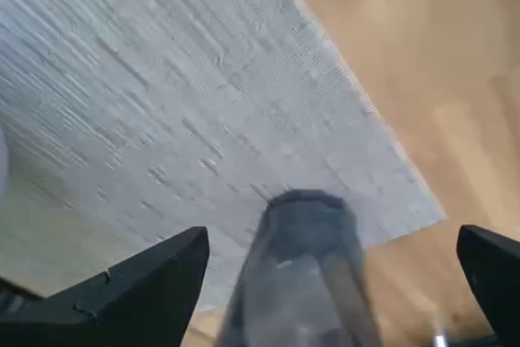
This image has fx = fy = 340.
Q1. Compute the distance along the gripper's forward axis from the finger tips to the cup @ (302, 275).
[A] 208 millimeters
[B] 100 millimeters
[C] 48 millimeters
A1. C

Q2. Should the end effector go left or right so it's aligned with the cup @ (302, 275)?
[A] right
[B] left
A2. B

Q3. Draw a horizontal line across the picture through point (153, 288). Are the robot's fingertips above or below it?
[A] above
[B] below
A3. A

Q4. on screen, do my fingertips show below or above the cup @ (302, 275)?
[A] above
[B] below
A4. A

